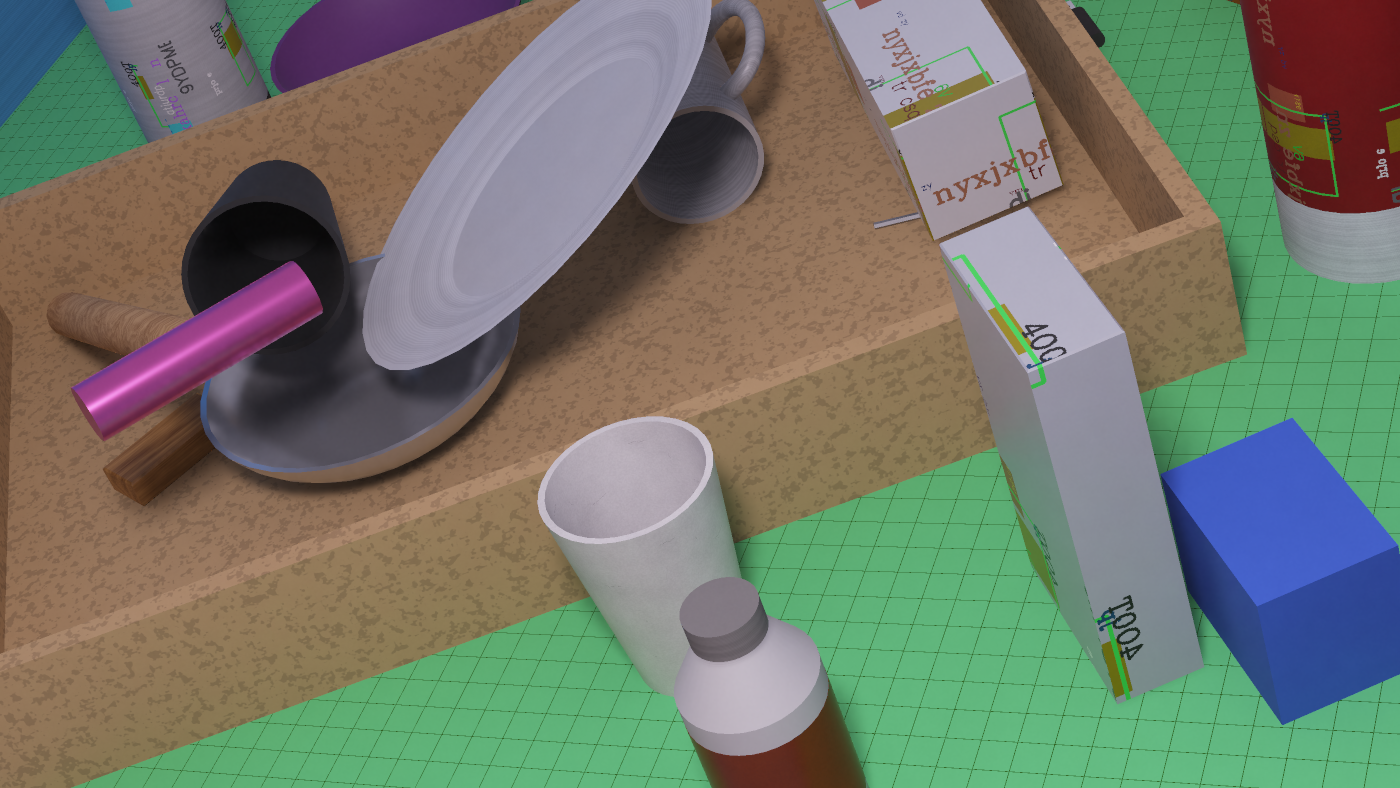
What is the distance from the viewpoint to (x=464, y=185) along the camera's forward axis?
1.30 meters

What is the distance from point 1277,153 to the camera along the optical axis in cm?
111.4

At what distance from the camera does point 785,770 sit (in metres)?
0.93

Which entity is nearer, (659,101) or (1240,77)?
(659,101)

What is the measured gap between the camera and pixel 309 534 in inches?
47.45

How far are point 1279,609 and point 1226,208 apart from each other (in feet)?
1.08

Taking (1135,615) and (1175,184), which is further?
(1175,184)

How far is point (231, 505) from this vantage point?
4.070 feet

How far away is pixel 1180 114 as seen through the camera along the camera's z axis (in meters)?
1.26

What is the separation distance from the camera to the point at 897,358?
1077 millimetres

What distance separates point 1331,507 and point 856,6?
1.469 ft

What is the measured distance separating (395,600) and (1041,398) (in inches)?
13.44

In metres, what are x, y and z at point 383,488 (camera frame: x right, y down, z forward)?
(-0.153, 0.046, 1.216)

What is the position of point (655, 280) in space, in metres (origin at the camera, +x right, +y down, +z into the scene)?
(-0.023, -0.058, 1.282)

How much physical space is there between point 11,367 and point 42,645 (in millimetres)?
351

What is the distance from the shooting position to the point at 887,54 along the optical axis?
124.0 cm
